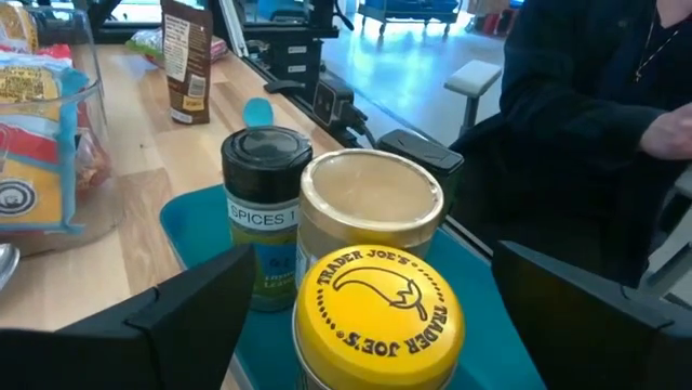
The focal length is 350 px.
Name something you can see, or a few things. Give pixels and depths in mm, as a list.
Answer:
- yellow-lidded jar [372,310]: 93 mm

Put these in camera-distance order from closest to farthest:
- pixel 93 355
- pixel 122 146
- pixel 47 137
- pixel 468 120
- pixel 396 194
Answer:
pixel 93 355, pixel 396 194, pixel 47 137, pixel 122 146, pixel 468 120

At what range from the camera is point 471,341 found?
206 mm

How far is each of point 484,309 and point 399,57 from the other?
4.22 meters

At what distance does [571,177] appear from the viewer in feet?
2.22

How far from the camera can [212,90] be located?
0.50 meters

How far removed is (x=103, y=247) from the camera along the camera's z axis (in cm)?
24.5

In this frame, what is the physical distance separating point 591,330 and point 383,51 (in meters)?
4.48

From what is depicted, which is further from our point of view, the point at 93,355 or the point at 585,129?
the point at 585,129

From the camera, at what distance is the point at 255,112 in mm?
427

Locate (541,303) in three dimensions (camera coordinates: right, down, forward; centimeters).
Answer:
(4.7, 2.6, 8.5)

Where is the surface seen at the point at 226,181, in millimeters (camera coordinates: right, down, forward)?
(-60, -8, 172)

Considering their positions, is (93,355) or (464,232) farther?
(464,232)

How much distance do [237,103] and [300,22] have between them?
1.474 feet

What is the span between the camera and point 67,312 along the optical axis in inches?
8.00

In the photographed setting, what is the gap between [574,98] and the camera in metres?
0.62

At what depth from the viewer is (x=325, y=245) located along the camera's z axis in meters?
0.13

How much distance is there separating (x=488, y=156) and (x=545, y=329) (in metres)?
0.79
